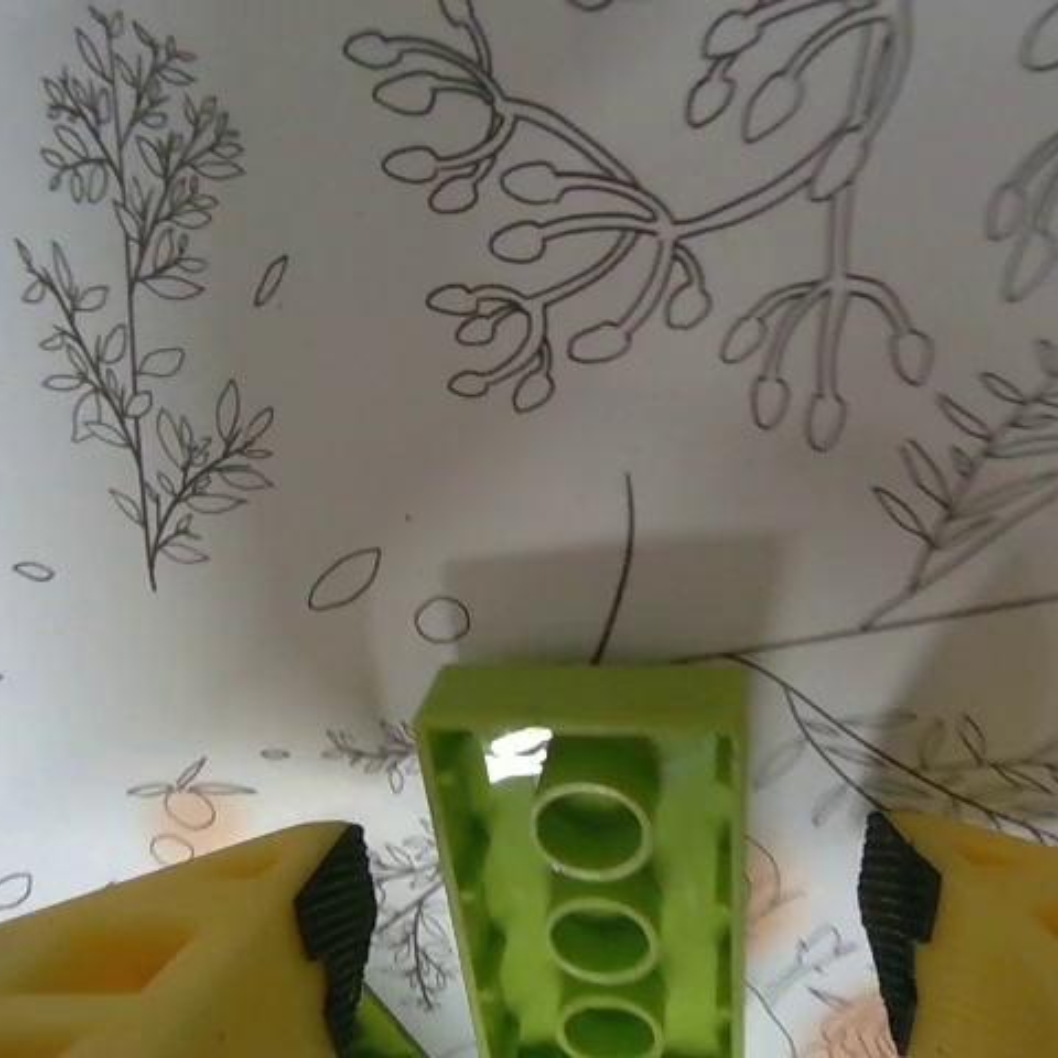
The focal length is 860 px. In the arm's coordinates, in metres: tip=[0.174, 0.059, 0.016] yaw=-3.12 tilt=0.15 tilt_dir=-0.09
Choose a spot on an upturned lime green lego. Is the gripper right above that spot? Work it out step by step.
Upturned lime green lego: pixel (589, 849)
Where the gripper would land: (616, 856)
Error right in the picture ≈ -0.003 m
Error up in the picture ≈ 0.004 m
Picture right, in the arm's axes = (cos(yaw), sin(yaw)) = (cos(-3.12), sin(-3.12)) = (-1.000, -0.022)
Picture up, in the arm's axes = (-sin(yaw), cos(yaw)) = (0.022, -1.000)
Move = error right × picture right + error up × picture up = -0.003 × (-1.000, -0.022) + 0.004 × (0.022, -1.000) = (0.003, -0.004) m
Goal = tip + move = (0.174, 0.059) + (0.003, -0.004) = (0.177, 0.055) m
Length of the move = √(0.003² + (-0.004)²) = 0.005 m
Lined up (within 0.02 m)? 0.005 < 0.02, so yes
